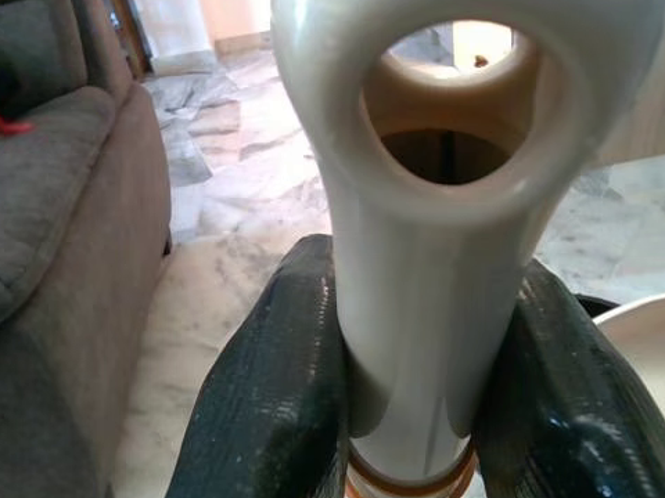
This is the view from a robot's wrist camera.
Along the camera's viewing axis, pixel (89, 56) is 1136 millimeters out.
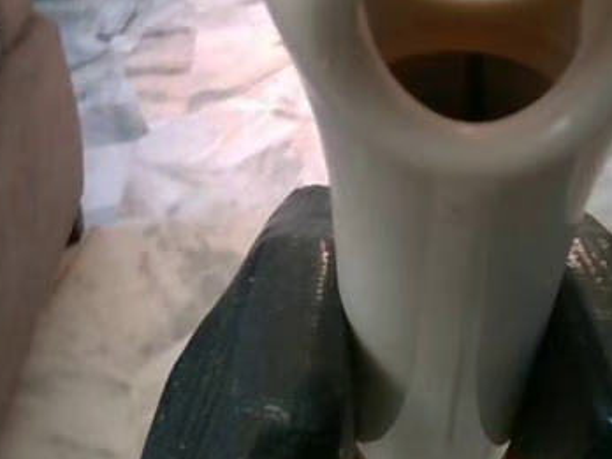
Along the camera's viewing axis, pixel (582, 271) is 69 millimeters out.
